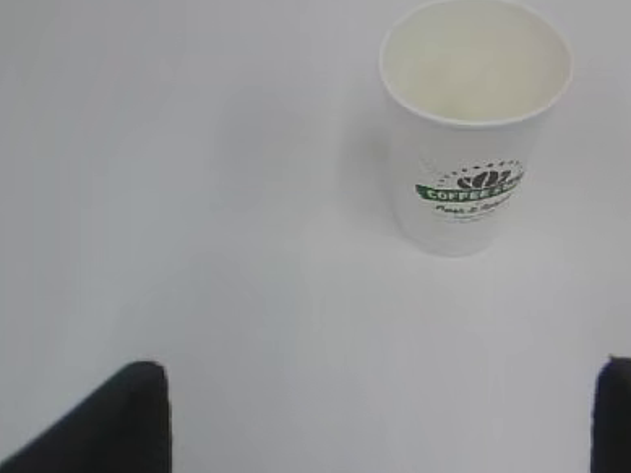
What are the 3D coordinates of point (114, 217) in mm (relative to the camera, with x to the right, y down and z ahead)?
(-110, -10, 447)

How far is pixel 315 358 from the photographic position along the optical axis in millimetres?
393

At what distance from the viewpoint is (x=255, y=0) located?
21.94 inches

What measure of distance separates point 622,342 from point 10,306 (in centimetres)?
30.7

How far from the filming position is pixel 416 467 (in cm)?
36.0

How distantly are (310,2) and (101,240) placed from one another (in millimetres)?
232

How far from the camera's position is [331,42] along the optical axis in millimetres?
531

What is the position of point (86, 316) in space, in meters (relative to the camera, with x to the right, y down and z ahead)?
(-0.114, 0.040, 0.411)

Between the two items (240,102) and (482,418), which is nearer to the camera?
(482,418)

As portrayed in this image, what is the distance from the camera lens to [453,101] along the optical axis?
0.416 meters

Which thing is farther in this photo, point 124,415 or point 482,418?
point 482,418

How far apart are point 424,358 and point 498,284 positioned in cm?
6.2

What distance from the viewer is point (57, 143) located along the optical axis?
48.1 centimetres

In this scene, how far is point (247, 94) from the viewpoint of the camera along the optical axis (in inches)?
19.80

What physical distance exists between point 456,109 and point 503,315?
111mm

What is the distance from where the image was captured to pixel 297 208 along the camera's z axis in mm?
450

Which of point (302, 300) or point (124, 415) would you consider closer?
point (124, 415)
